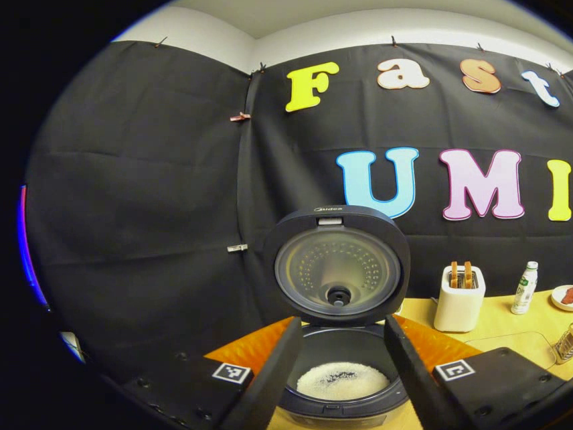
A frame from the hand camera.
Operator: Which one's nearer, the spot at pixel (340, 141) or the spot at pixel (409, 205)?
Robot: the spot at pixel (409, 205)
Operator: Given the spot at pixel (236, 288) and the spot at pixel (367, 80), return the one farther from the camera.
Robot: the spot at pixel (236, 288)
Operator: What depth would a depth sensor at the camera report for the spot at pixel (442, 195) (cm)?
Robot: about 63.4cm
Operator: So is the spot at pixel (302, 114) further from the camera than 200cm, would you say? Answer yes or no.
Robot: no
